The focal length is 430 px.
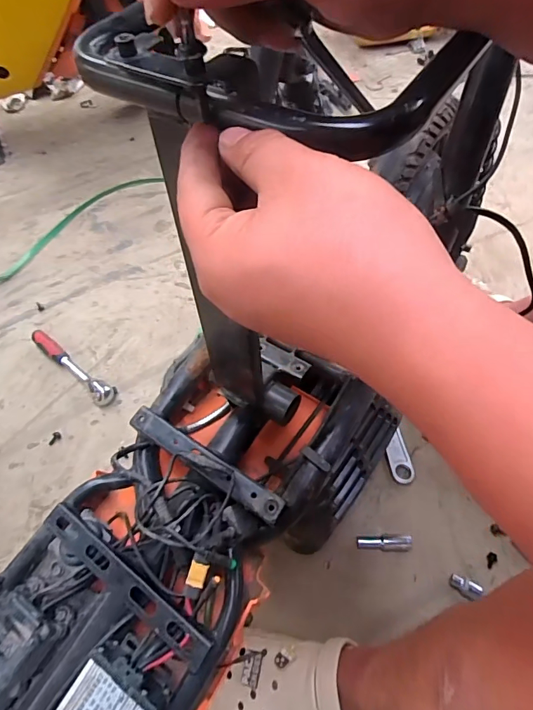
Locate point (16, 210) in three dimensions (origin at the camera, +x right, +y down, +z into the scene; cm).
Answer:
(-68.4, -40.2, 114.9)

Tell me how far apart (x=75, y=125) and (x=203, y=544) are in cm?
152.3

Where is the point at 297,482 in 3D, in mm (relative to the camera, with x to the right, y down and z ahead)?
(32, 128, 447)

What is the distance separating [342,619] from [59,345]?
700 mm

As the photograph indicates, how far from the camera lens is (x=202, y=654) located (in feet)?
1.21

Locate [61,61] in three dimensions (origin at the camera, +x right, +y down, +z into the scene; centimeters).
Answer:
(-62.7, -90.1, 124.2)

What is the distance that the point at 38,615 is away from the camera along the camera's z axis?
15.86 inches

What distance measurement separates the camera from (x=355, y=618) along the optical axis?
59.9cm

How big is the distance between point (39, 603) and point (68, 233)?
35.53 inches

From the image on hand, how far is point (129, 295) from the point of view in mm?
951

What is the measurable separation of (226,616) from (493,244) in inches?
38.13

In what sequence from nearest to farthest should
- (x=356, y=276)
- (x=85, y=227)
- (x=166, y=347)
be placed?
(x=356, y=276), (x=166, y=347), (x=85, y=227)

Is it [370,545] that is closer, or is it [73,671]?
[73,671]

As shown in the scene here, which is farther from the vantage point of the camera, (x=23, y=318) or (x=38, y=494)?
(x=23, y=318)

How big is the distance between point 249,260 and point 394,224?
0.05 m

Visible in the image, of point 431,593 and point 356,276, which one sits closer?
point 356,276

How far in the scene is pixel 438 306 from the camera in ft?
0.39

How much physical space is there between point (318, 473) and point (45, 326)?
734 mm

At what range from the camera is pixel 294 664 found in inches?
20.76

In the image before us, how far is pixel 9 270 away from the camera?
1009 millimetres

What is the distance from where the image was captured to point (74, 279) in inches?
39.21

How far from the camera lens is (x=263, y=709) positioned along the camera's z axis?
52.3 cm

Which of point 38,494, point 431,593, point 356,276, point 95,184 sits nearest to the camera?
point 356,276
